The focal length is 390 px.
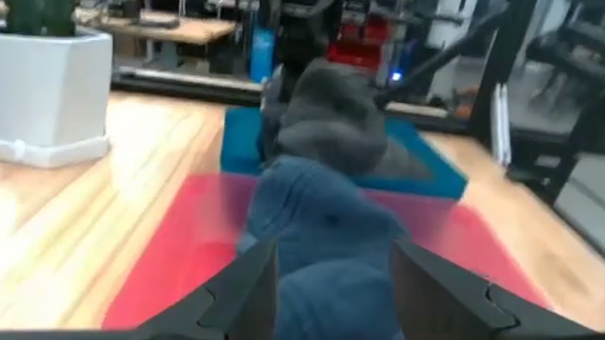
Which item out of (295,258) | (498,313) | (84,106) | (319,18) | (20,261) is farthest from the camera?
(319,18)

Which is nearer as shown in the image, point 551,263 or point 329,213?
point 329,213

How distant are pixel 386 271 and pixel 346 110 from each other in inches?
8.90

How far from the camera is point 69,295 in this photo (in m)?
0.28

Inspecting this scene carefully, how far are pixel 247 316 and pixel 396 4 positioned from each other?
158.51 inches

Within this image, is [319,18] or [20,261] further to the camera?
[319,18]

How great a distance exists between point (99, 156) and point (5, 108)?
10.8cm

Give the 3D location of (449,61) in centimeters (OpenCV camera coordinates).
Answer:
(26.6, -19.7, 70.7)

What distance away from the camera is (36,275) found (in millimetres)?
296

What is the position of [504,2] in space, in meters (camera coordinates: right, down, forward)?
(0.344, -0.284, 0.664)

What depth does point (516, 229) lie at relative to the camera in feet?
1.52

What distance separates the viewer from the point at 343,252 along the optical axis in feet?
0.85

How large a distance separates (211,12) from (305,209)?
326.8 centimetres

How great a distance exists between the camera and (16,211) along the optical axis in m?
0.36

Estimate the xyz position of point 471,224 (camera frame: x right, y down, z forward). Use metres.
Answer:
(0.149, 0.048, 0.337)

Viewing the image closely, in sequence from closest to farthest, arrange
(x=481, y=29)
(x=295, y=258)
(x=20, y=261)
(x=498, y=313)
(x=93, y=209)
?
1. (x=498, y=313)
2. (x=295, y=258)
3. (x=20, y=261)
4. (x=93, y=209)
5. (x=481, y=29)

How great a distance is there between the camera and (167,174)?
1.535 feet

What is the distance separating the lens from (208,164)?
0.51 metres

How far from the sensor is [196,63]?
8.116 ft

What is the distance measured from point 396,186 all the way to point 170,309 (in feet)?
1.15

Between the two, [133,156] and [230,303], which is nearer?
[230,303]

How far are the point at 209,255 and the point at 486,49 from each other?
0.62 m

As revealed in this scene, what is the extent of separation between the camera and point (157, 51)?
2.43 m
